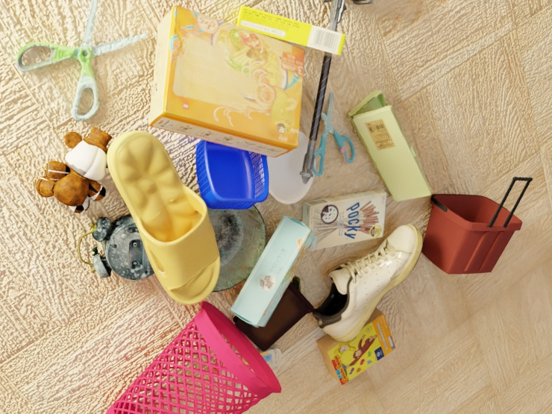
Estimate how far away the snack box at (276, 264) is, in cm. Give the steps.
Opposite edges: (302, 222), (245, 322)
True size parallel to the image plane ~ 18.0 cm
Size in the image = sqrt((302 - 245)**2 + (322 - 222)**2) = 115 px
Focal length ~ 680 px
Depth = focal length * true size / size in the image = 680 * 18.0 / 115 = 106.4 cm
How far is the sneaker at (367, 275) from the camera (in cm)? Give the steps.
Opposite edges: (413, 225), (323, 331)
True size parallel to the image plane ~ 23.9 cm
Size in the image = sqrt((413 - 323)**2 + (331 - 225)**2) = 139 px
Depth = focal length * true size / size in the image = 680 * 23.9 / 139 = 116.9 cm
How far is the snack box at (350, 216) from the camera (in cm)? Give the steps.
Opposite edges: (302, 221), (386, 205)
True size parallel to the image plane ~ 14.3 cm
Size in the image = sqrt((386 - 302)**2 + (221 - 205)**2) = 86 px
Depth = focal length * true size / size in the image = 680 * 14.3 / 86 = 113.1 cm
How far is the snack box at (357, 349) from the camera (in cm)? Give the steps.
Opposite edges: (325, 364), (391, 332)
True size parallel to the image plane ~ 13.4 cm
Size in the image = sqrt((391 - 325)**2 + (364 - 332)**2) = 73 px
Depth = focal length * true size / size in the image = 680 * 13.4 / 73 = 124.8 cm
